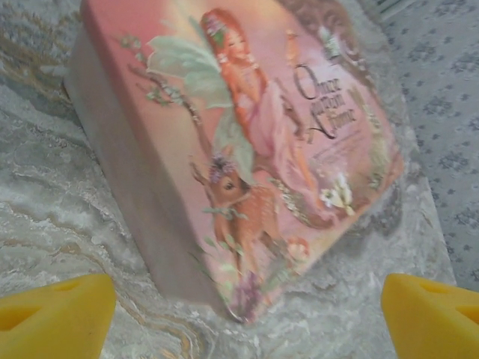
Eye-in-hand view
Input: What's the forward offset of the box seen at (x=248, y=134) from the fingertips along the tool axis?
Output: Around 9.2 centimetres forward.
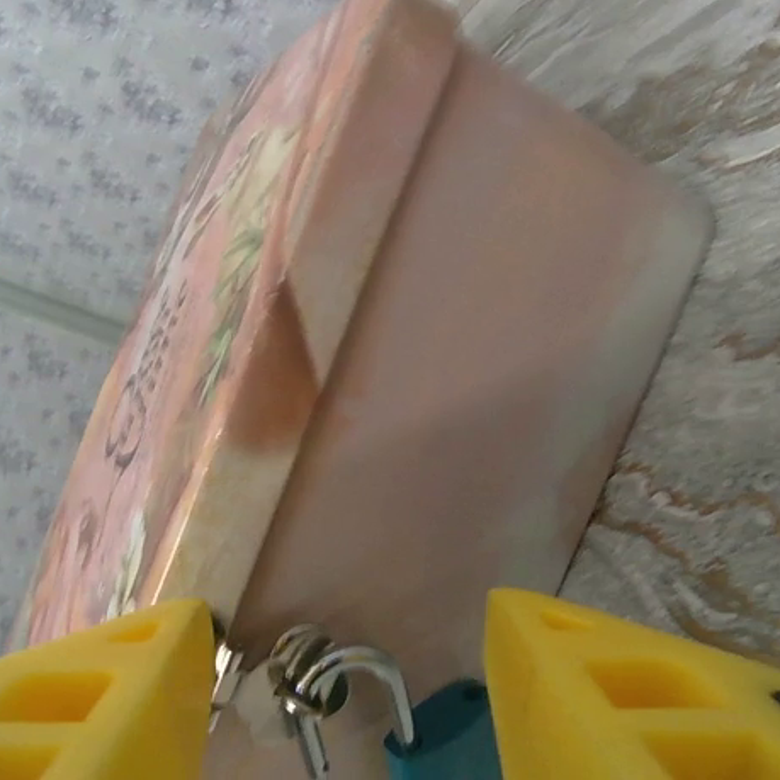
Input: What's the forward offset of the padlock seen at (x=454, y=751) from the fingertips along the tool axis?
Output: Around 0.8 centimetres forward.
